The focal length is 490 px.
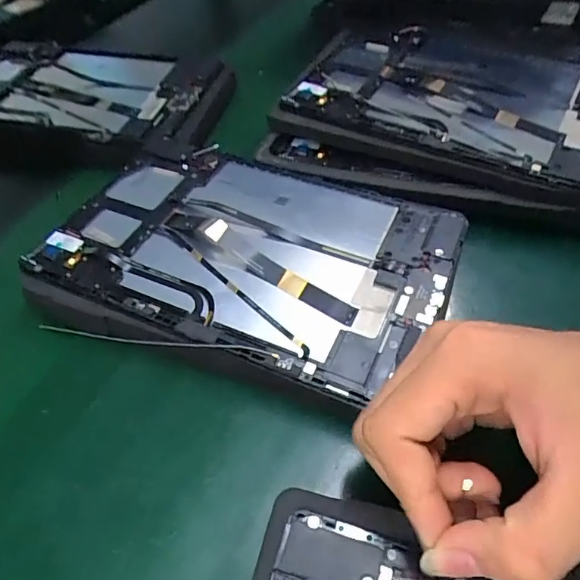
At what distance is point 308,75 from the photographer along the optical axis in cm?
40.1

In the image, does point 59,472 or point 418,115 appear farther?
point 418,115

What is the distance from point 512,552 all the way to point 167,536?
14.8cm

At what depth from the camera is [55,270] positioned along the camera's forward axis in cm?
29.7

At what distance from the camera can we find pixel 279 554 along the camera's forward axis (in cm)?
19.6

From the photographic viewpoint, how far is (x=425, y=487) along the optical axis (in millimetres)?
174

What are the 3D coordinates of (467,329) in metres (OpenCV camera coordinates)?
(0.067, 0.015, 0.186)

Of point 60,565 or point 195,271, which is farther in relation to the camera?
point 195,271

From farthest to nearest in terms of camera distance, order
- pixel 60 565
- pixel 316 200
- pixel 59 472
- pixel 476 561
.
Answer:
pixel 316 200 > pixel 59 472 > pixel 60 565 > pixel 476 561

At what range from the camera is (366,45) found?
1.384ft

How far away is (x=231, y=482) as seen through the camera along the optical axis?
240 millimetres

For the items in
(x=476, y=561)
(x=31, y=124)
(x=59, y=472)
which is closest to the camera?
(x=476, y=561)

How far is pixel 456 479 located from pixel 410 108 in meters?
0.27

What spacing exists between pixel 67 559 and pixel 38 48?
47.4 cm

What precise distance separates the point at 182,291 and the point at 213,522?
124 mm

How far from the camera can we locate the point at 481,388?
6.84 inches

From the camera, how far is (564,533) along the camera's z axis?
0.16m

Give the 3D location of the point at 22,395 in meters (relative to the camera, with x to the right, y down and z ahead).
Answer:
(-0.151, 0.060, 0.279)

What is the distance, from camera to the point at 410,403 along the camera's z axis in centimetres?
17.8

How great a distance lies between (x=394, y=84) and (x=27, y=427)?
13.62 inches

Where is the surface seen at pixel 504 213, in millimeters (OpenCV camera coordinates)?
(143, -51, 328)

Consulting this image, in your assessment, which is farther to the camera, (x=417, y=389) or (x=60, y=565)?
(x=60, y=565)

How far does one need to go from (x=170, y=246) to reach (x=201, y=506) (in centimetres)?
15.3
